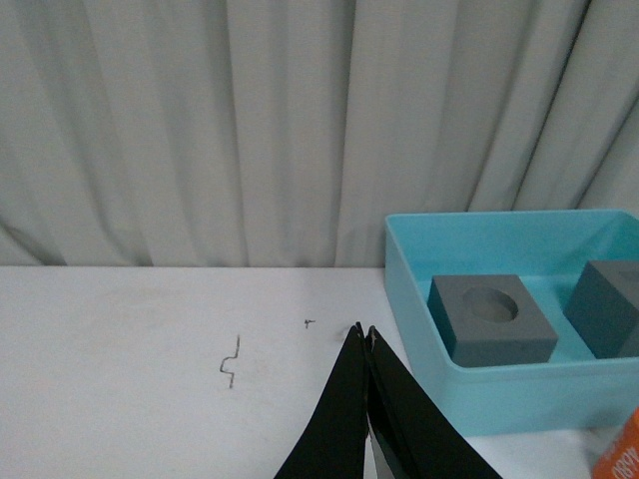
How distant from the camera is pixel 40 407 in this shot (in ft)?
1.23

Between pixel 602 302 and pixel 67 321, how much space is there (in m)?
0.60

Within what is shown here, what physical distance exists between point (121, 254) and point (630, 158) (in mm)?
662

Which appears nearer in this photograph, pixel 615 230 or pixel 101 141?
pixel 101 141

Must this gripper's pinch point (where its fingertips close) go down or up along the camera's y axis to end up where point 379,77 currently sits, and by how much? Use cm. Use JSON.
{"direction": "up", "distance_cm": 18.8}

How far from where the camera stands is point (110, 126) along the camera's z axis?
44.4 cm

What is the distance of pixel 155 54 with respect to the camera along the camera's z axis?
38.7 cm

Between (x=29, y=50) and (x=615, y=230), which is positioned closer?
(x=29, y=50)

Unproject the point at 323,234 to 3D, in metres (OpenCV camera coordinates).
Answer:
(0.006, -0.015, 0.532)

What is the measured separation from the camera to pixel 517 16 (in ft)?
1.28

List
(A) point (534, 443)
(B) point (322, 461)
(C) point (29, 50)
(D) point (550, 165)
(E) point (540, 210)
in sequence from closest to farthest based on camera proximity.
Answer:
1. (B) point (322, 461)
2. (A) point (534, 443)
3. (C) point (29, 50)
4. (D) point (550, 165)
5. (E) point (540, 210)

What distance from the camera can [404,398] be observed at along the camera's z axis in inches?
2.88

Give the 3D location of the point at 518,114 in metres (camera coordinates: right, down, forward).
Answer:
(0.218, -0.143, 0.433)

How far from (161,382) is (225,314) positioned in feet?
0.36

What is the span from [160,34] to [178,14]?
2.6 centimetres

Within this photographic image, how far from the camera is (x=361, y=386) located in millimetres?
77

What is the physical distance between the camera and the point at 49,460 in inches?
13.13

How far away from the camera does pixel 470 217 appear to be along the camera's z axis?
0.49m

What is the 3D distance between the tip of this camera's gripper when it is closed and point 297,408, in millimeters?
307

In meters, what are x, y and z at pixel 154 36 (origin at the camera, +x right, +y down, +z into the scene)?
(-0.158, -0.200, 0.379)

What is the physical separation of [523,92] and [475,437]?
348 millimetres

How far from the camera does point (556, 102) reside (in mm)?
433

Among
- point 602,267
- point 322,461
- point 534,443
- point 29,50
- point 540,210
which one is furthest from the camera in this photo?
point 540,210

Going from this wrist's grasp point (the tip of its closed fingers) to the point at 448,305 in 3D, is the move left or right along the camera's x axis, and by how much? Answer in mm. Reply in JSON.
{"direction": "right", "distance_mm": 113}

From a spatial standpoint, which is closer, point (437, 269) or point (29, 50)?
point (29, 50)

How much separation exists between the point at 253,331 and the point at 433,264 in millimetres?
247

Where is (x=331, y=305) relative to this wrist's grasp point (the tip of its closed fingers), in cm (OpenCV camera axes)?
(0.7, 5.4, 39.9)
